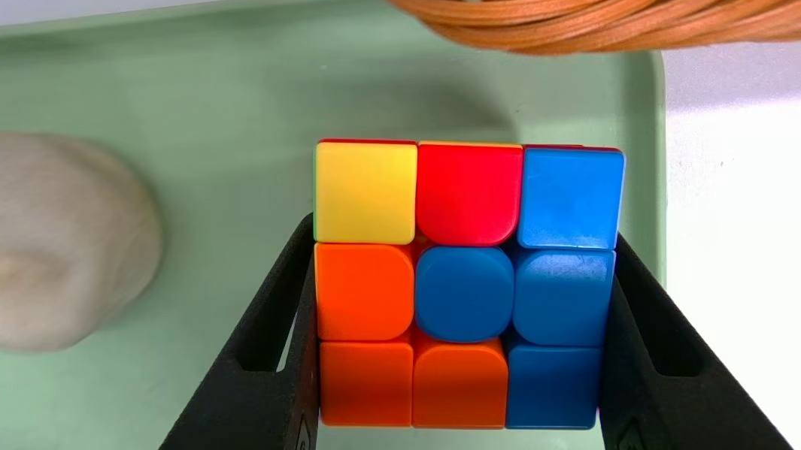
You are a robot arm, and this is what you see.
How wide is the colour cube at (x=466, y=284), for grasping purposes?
5.8 centimetres
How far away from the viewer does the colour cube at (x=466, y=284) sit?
9.7 centimetres
